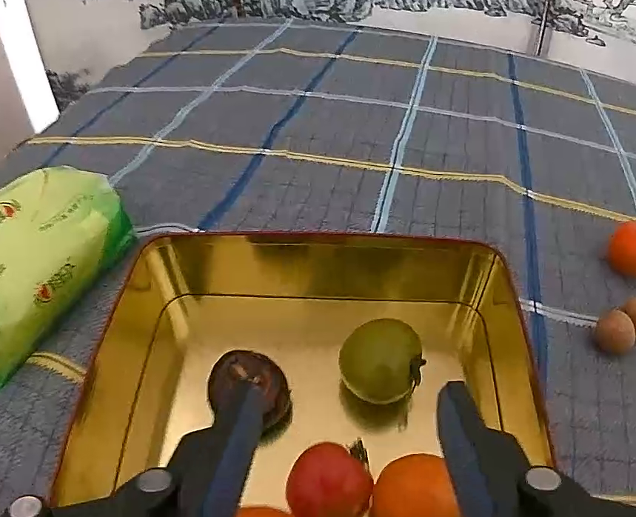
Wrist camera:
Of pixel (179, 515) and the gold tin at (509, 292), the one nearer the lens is pixel (179, 515).
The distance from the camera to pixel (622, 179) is 32.5 centimeters.
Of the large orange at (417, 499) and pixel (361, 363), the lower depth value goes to the large orange at (417, 499).
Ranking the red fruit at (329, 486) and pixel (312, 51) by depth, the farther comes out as pixel (312, 51).
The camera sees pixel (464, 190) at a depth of 31.1 centimeters.
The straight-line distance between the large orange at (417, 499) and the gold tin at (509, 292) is 9.7 centimeters.
